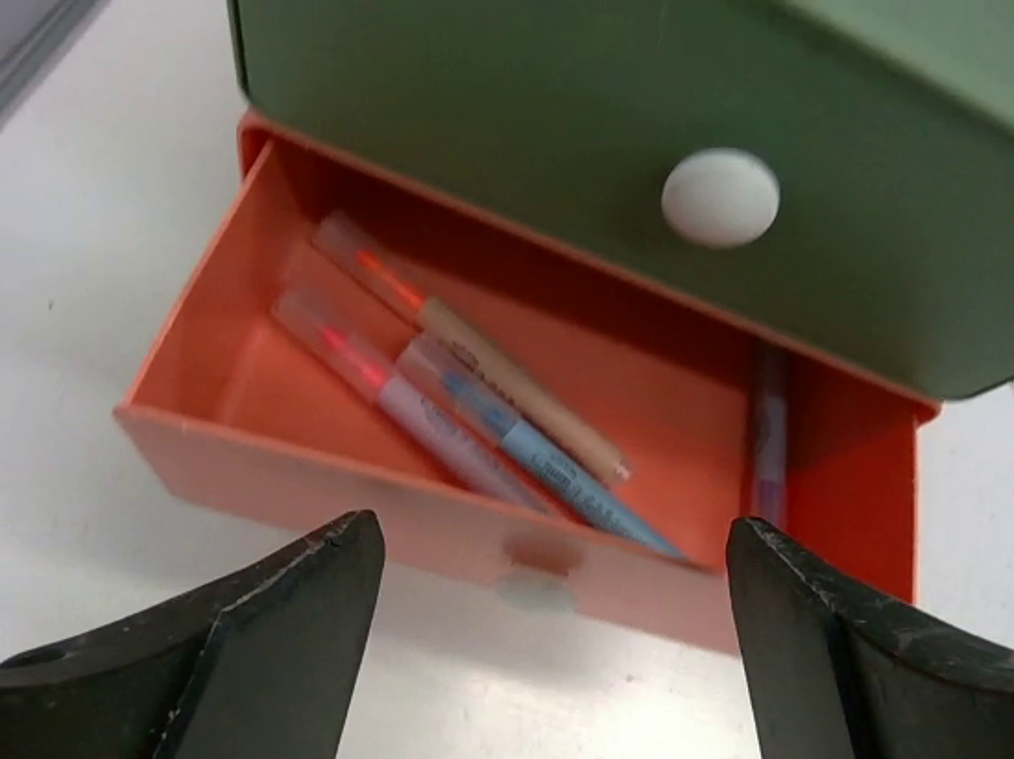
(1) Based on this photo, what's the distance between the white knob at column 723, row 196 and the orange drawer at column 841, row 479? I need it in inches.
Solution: ~5 inches
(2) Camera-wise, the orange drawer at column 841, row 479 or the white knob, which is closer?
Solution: the white knob
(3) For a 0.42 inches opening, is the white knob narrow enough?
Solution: nope
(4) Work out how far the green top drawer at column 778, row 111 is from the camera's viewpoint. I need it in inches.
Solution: ~5 inches
